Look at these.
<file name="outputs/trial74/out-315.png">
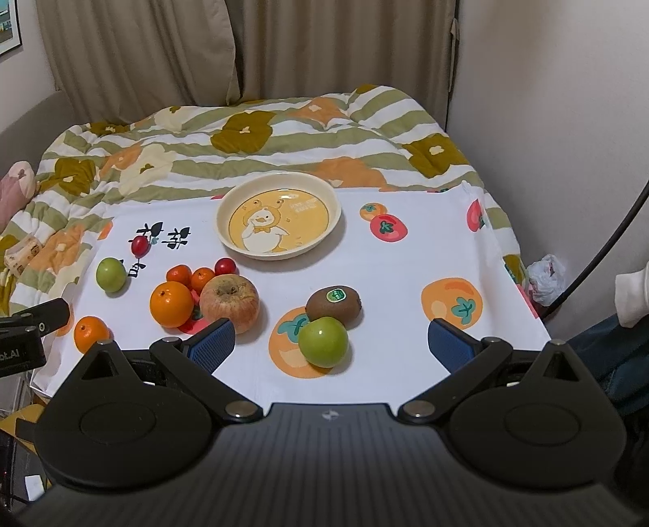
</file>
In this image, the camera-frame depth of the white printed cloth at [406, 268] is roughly 41.9 centimetres.
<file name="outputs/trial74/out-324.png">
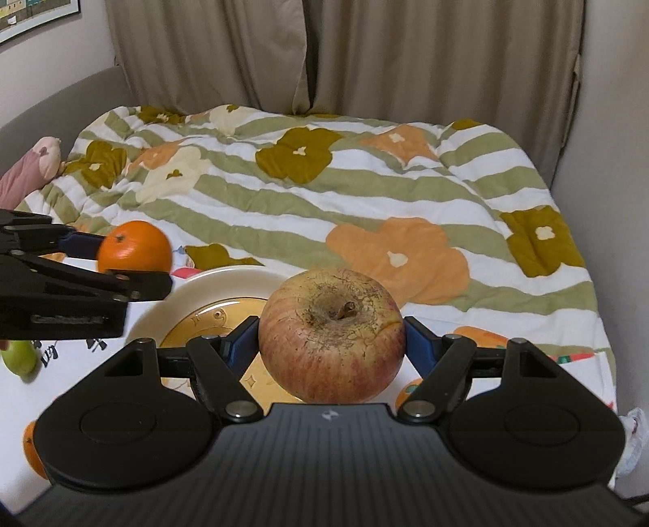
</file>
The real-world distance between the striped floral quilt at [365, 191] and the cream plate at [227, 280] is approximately 48.1 centimetres.
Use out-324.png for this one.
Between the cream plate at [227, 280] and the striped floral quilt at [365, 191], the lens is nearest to the cream plate.
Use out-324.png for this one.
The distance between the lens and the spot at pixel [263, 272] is 27.7 centimetres.
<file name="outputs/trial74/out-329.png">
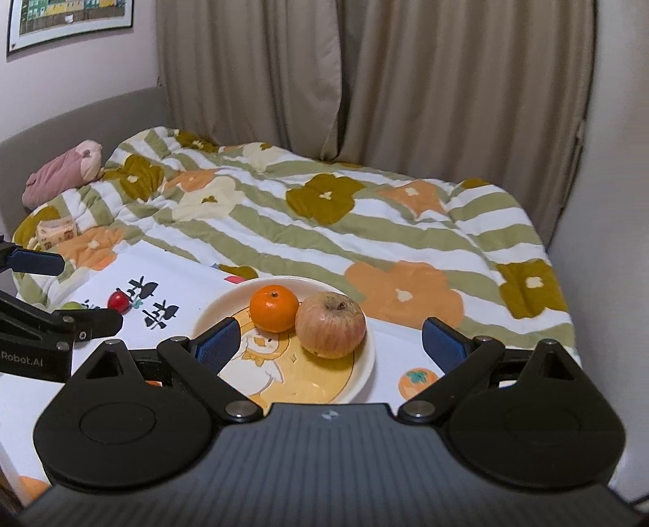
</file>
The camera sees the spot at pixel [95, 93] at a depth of 103.4 centimetres.
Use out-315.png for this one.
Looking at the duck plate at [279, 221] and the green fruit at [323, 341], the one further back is the duck plate.
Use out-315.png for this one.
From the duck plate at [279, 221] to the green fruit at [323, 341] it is 24.0 centimetres.
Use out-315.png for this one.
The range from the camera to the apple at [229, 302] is 31.5 centimetres.
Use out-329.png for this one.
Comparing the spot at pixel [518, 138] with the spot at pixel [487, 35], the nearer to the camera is the spot at pixel [487, 35].
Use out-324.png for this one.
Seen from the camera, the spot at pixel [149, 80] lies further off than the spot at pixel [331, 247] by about 62.4 centimetres.
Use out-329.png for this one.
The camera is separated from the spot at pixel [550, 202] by 104.0 centimetres.
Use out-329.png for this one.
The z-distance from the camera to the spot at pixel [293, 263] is 74.7 centimetres.
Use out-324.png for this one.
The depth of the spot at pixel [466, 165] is 81.3 centimetres.
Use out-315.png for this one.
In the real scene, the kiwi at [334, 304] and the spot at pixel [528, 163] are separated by 90.5 centimetres, point to point.
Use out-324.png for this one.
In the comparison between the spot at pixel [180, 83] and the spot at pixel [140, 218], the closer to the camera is the spot at pixel [140, 218].
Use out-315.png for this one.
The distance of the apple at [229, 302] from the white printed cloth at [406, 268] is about 24.3 centimetres.
